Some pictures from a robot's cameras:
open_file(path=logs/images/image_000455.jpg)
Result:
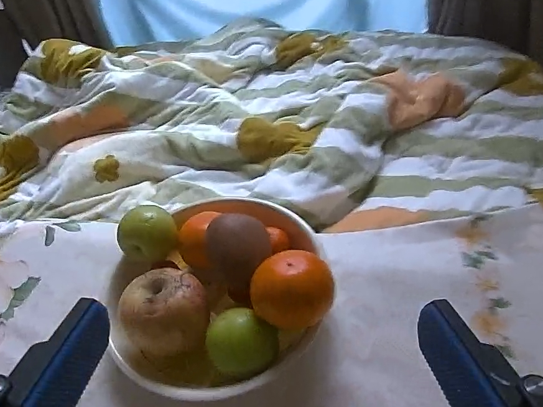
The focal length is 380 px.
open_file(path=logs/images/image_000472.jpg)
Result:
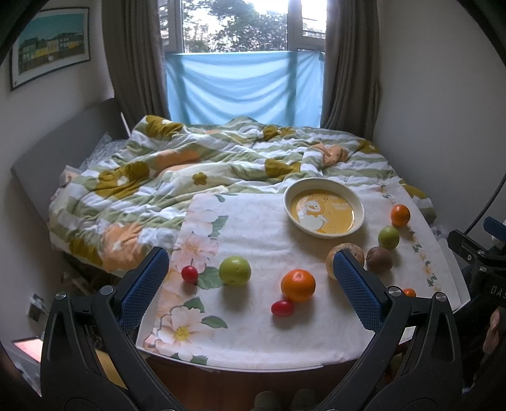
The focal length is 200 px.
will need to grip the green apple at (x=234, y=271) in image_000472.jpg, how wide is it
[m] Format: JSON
{"answer_m": 0.053}
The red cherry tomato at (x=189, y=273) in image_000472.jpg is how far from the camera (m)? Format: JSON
{"answer_m": 0.312}
